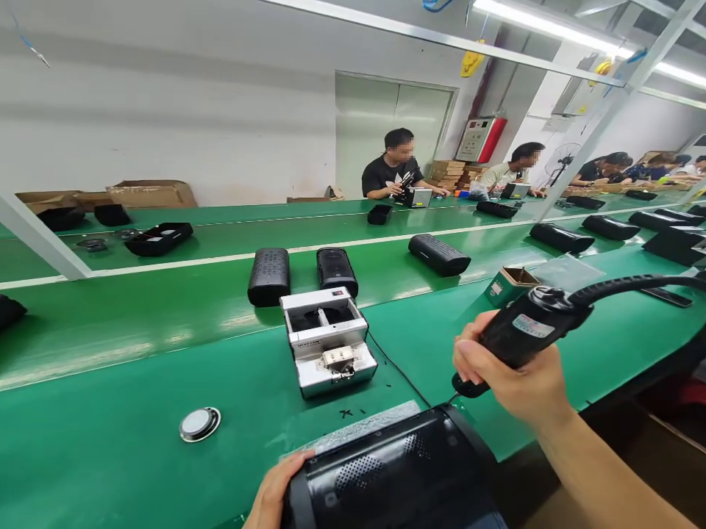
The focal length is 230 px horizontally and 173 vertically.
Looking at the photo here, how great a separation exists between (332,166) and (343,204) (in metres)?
2.077

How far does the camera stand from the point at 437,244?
2.629 ft

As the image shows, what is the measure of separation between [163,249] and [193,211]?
2.484 ft

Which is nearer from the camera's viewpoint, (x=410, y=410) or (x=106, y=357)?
(x=410, y=410)

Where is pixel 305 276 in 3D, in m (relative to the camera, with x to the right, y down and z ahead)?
(-0.163, 0.055, 0.795)

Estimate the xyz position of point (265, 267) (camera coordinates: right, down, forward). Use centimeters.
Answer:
(-22.7, 1.1, 59.8)

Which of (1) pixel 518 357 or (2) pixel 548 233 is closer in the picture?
(1) pixel 518 357

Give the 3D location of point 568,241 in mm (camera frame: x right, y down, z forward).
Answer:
(946, -132, 996)

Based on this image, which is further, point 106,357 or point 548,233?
point 548,233

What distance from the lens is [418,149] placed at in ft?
13.852

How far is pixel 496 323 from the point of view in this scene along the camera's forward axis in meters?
0.195

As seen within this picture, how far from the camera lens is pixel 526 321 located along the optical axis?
0.162 meters

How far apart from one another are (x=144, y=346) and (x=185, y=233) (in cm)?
64.6

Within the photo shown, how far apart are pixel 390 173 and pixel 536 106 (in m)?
2.797

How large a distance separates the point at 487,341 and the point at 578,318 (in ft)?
0.249

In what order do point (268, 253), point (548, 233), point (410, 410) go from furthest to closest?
1. point (548, 233)
2. point (268, 253)
3. point (410, 410)

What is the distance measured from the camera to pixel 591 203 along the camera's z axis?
2005 mm

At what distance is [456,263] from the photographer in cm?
76.2

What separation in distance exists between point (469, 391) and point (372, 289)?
0.530 metres

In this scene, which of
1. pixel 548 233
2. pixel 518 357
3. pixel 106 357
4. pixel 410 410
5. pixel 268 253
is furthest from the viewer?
pixel 548 233

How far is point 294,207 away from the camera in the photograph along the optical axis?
167.3 centimetres

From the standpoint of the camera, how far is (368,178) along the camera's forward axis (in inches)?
72.60

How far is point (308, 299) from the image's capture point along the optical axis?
16.57 inches
